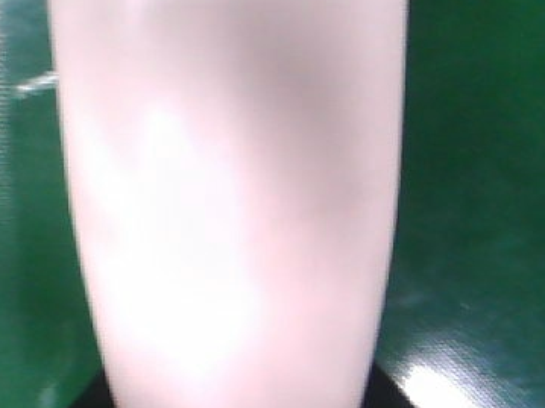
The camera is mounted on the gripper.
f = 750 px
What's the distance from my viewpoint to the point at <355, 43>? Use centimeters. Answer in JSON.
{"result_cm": 8.1}

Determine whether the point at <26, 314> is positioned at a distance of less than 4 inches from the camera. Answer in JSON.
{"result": false}

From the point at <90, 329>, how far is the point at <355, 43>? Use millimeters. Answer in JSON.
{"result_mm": 116}

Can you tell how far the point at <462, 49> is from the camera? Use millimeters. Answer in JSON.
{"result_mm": 154}

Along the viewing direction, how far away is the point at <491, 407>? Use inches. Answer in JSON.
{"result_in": 7.4}

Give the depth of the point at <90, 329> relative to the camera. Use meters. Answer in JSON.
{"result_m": 0.174}

